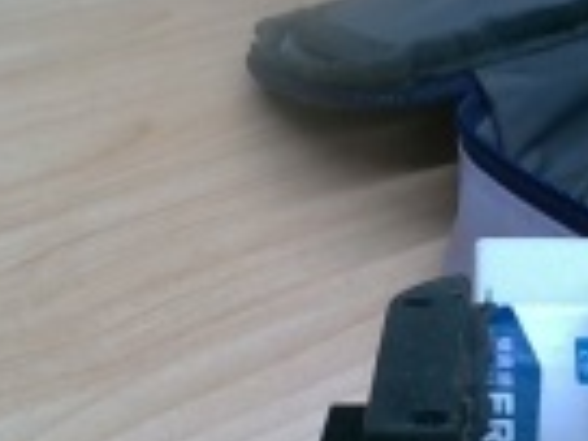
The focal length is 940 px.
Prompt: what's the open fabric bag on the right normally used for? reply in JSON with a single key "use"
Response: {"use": "holding and carrying things"}

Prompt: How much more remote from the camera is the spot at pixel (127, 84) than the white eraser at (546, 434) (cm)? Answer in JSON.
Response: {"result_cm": 21.0}

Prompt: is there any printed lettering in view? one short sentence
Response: Yes, there are letters printed on the blue and white item at the lower right.

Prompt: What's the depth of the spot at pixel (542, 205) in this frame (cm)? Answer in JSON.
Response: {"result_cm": 18.3}

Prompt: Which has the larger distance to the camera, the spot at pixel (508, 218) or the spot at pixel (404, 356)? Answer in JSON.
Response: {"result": "spot at pixel (508, 218)"}

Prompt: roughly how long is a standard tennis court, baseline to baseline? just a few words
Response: about 24 metres (78 ft)

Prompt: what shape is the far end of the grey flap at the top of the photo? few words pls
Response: rounded

